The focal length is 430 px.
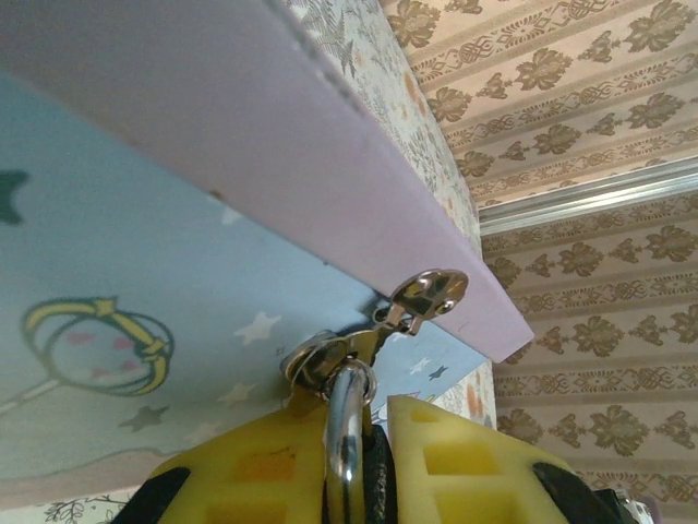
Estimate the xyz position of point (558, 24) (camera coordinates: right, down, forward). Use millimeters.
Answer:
(258, -298, 526)

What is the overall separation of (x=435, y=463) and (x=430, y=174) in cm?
51.9

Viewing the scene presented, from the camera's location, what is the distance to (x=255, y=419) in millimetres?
81

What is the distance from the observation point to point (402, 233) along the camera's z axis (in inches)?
2.67

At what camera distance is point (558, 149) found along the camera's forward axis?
2.307ft

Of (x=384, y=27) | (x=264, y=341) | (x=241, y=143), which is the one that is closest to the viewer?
(x=241, y=143)

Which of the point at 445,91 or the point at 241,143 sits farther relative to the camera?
the point at 445,91

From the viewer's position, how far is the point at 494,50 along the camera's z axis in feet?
1.846

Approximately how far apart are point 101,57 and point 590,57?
674mm

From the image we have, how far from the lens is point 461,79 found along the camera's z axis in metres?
0.603

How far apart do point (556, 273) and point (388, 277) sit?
0.761m

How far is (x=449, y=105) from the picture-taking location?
25.34 inches

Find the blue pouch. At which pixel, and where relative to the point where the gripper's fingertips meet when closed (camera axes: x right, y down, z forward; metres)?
(164,273), offset (-0.025, -0.033, -0.041)

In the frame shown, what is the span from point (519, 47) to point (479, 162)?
0.214m

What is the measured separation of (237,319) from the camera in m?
0.064

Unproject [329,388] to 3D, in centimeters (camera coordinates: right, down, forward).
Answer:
(-0.4, 2.4, 8.1)

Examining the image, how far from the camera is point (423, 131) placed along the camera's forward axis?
22.50 inches

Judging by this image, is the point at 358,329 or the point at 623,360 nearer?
the point at 358,329
